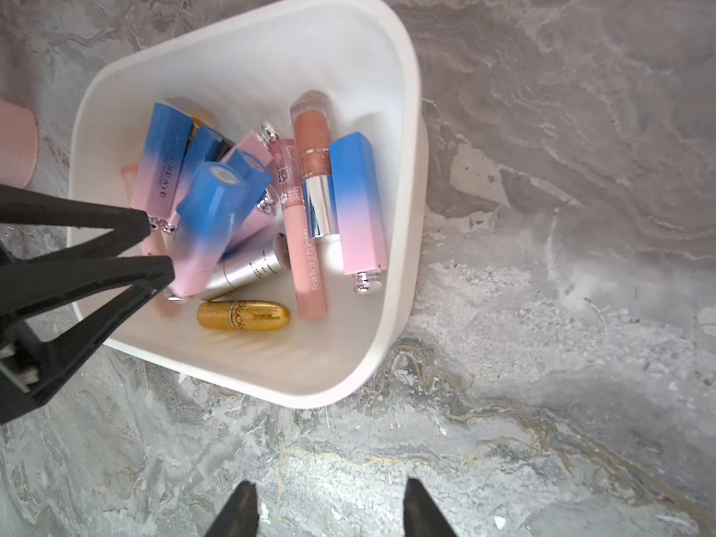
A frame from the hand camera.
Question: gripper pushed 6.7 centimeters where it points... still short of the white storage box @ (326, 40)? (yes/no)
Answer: Yes

